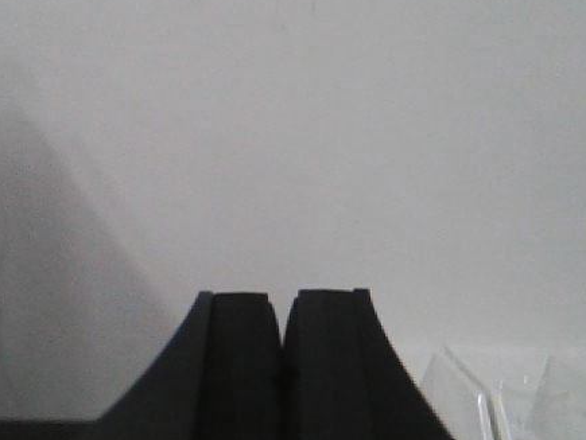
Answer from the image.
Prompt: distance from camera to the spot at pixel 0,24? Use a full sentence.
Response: Seen from the camera, the spot at pixel 0,24 lies at a depth of 0.879 m.

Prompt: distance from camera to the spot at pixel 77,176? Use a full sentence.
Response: Seen from the camera, the spot at pixel 77,176 lies at a depth of 0.902 m.

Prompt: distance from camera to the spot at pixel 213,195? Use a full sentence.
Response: Seen from the camera, the spot at pixel 213,195 lies at a depth of 0.915 m.

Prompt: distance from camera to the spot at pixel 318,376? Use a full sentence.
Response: Seen from the camera, the spot at pixel 318,376 lies at a depth of 0.091 m.

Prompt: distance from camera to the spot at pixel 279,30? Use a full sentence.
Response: Seen from the camera, the spot at pixel 279,30 lies at a depth of 0.900 m.

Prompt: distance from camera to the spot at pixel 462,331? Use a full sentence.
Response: Seen from the camera, the spot at pixel 462,331 lies at a depth of 0.953 m.

